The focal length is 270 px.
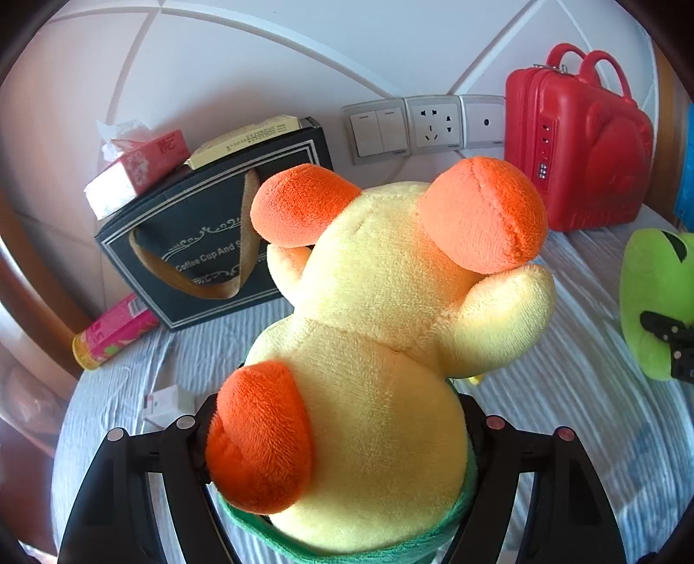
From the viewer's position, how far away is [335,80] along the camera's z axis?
247 millimetres

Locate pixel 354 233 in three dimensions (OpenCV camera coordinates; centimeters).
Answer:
(0.3, -2.0, 8.4)

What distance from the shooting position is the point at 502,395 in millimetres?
186

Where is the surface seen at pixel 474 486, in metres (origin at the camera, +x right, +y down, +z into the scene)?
(0.036, 0.052, 0.052)

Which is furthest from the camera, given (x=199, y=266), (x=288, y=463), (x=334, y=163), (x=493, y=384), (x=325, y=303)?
(x=334, y=163)

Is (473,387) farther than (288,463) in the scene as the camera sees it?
Yes

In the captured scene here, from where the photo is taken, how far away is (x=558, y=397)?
6.52 inches

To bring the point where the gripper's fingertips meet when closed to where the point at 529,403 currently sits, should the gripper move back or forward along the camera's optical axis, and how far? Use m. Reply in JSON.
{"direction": "forward", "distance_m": 0.042}

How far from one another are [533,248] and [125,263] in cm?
34.5

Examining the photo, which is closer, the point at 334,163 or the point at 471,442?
the point at 471,442

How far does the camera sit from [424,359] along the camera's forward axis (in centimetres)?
7.8

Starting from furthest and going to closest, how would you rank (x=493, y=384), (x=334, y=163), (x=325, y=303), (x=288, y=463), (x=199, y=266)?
(x=334, y=163) > (x=199, y=266) > (x=493, y=384) > (x=325, y=303) > (x=288, y=463)

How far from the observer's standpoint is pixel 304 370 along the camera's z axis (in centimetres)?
7.4

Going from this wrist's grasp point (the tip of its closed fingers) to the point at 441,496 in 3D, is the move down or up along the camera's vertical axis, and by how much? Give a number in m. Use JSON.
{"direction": "down", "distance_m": 0.020}

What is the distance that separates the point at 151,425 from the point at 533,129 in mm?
572

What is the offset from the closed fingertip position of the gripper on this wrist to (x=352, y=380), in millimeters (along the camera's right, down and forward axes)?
(3, -12, -61)

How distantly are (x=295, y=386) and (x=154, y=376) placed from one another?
0.32m

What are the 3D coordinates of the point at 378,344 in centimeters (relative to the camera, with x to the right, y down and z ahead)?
(1.0, 1.4, 7.6)

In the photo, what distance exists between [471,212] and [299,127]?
190 mm

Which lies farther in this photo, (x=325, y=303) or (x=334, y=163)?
(x=334, y=163)

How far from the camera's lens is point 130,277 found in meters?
0.24

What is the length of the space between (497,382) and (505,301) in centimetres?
17.4

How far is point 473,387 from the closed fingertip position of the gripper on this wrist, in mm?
137

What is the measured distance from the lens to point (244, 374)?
0.230ft

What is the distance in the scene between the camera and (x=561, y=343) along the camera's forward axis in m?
0.20

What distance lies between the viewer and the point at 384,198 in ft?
0.29

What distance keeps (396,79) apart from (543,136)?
196 mm
